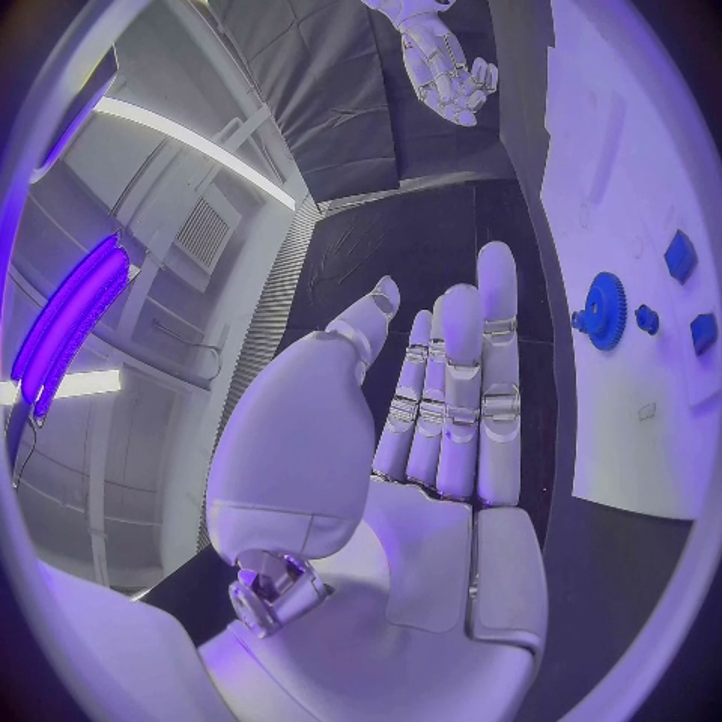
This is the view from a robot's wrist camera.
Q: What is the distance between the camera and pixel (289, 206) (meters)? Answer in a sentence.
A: In camera coordinates, pixel (289, 206) has a depth of 1.638 m.
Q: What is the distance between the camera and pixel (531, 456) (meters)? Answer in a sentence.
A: In camera coordinates, pixel (531, 456) has a depth of 0.519 m.
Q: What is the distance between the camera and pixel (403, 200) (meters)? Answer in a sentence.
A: In camera coordinates, pixel (403, 200) has a depth of 1.046 m.
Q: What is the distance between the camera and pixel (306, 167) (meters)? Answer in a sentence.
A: In camera coordinates, pixel (306, 167) has a depth of 1.148 m.
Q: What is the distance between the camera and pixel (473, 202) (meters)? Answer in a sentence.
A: In camera coordinates, pixel (473, 202) has a depth of 0.844 m.
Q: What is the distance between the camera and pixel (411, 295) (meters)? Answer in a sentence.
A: In camera coordinates, pixel (411, 295) has a depth of 0.848 m.
